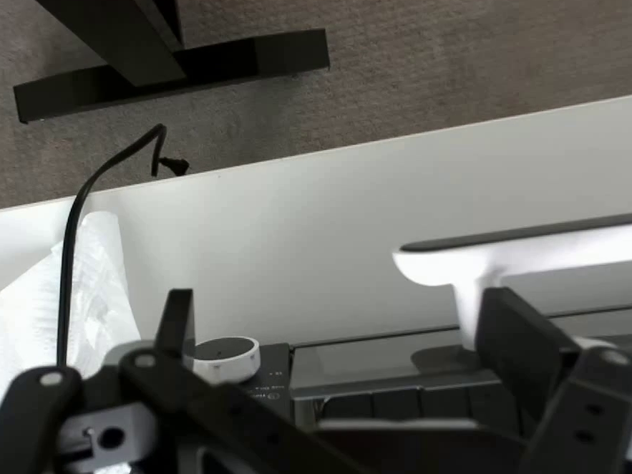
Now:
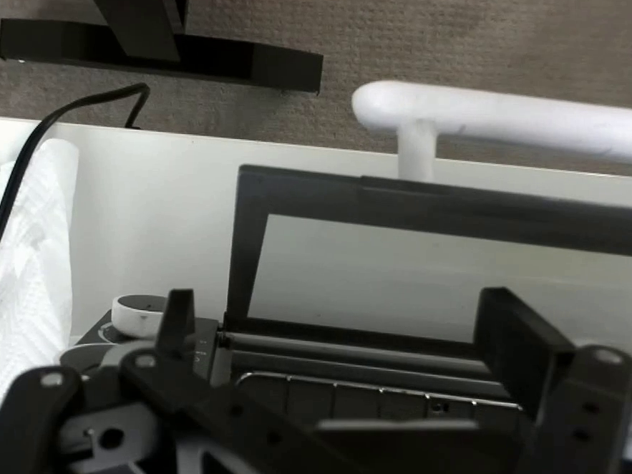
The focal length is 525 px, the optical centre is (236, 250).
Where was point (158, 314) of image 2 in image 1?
[228, 361]
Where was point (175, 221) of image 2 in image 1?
[223, 256]
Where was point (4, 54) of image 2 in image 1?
[25, 119]
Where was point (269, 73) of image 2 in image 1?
[276, 62]
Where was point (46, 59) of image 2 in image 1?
[64, 112]
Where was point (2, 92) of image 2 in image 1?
[32, 153]
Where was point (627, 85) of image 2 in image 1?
out of view
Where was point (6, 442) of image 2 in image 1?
on the gripper
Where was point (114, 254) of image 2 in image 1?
hidden
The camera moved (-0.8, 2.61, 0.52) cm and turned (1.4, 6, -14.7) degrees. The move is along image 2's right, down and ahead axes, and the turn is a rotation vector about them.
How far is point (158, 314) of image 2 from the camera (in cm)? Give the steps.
Same point in image 1: (228, 361)
Lens distortion: small
Without the rotation = (228, 361) rotated by (-1.4, -6, 14.7) degrees = (143, 363)
Disparity in y = 363 - 314 = 49 px
Pixels from centre = 363 - 250 = 113 px
Depth = (focal length * move down - pixels from centre * move ahead) / disparity = (525 * 2.61 - 113 * 0.52) / 49 = (1370.25 - 58.76) / 49 = 1311.49 / 49 = 26.8 cm
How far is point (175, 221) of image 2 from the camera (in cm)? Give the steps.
Same point in image 1: (223, 256)
Lens distortion: small
Without the rotation = (223, 256) rotated by (-1.4, -6, 14.7) degrees = (165, 258)
Disparity in y = 258 - 221 = 37 px
Pixels from centre = 258 - 250 = 8 px
Depth = (focal length * move down - pixels from centre * move ahead) / disparity = (525 * 2.61 - 8 * 0.52) / 37 = (1370.25 - 4.16) / 37 = 1366.09 / 37 = 36.9 cm
